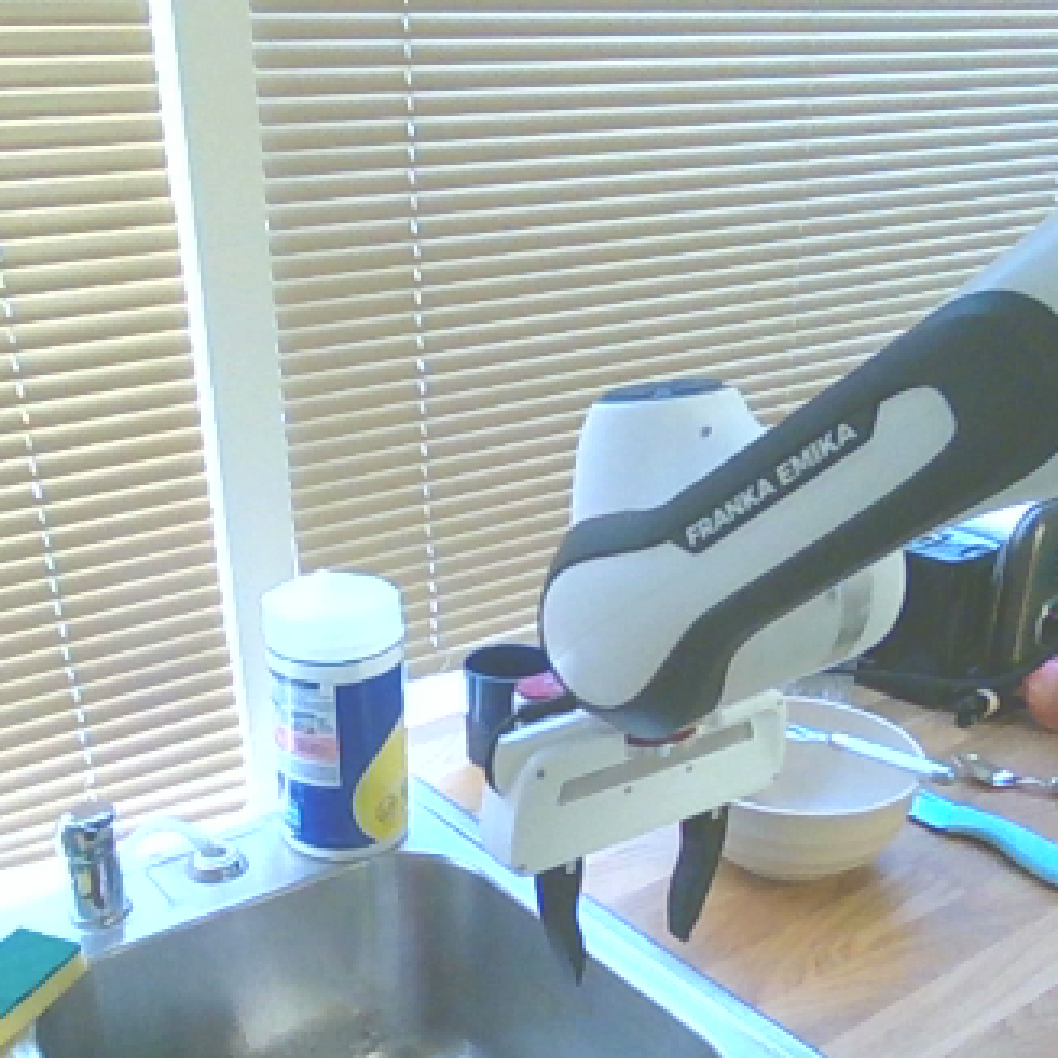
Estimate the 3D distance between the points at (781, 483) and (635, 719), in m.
0.126
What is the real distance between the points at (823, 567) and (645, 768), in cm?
27.2
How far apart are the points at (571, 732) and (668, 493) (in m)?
0.140
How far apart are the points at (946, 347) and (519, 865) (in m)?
0.366
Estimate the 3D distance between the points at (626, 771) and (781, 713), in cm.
10.7
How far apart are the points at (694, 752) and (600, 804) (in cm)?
6.9
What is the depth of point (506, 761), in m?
0.680
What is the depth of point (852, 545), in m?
0.450
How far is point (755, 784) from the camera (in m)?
0.764
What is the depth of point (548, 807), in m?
0.687
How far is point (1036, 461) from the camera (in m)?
0.409
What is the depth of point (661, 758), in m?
0.720
